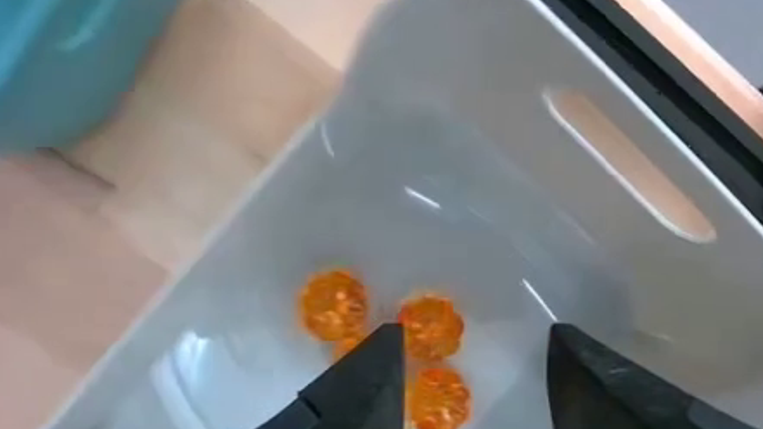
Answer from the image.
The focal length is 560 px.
Query: So if I just push forward from here, do I pass within 0.96 inches of the orange trinket near (435, 396)? Reply YES or NO.
Result: NO.
Query: So if I just push forward from here, do I pass within 1.6 inches of the grey bin near (699, 324)? Reply YES or NO.
Result: NO.
Query: How far is the orange trinket near (435, 396) beyond where the jaws currently end, along the gripper axis? Reply in plain English.
Result: Roughly 2.7 inches.
